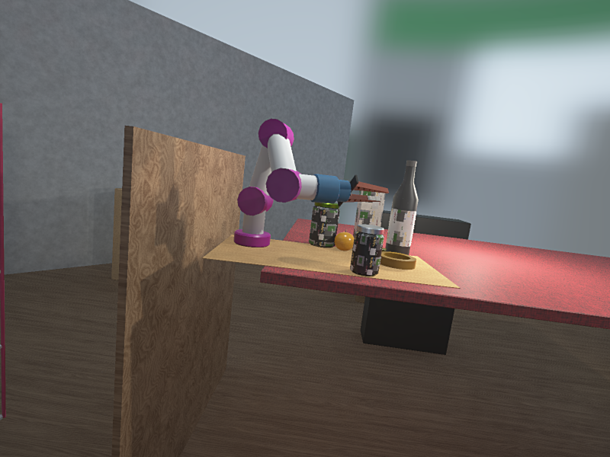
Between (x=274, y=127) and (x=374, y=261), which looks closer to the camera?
(x=374, y=261)

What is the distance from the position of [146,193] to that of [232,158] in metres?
0.736

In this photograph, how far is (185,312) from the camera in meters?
1.201

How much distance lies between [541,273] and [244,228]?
951 millimetres

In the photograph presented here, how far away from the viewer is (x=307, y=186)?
0.857m

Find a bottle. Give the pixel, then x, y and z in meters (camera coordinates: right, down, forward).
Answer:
(402, 213), at (0.297, -0.045, 1.064)

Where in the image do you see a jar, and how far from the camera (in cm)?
(324, 225), 109.7 cm

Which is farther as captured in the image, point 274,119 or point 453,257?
point 453,257

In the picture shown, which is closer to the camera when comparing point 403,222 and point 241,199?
point 241,199

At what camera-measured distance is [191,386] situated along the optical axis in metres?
1.362

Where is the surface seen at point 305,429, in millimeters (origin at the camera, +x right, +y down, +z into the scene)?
(2, 893, 1559)

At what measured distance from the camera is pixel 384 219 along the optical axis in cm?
231.5

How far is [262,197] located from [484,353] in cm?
230.8

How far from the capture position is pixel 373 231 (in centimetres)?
81.6

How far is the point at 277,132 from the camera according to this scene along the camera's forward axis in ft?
3.102

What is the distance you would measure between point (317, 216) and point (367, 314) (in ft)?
4.987

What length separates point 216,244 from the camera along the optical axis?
1459mm

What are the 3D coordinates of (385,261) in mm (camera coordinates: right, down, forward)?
(221, 91, 963)

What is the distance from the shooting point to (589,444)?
168.3cm
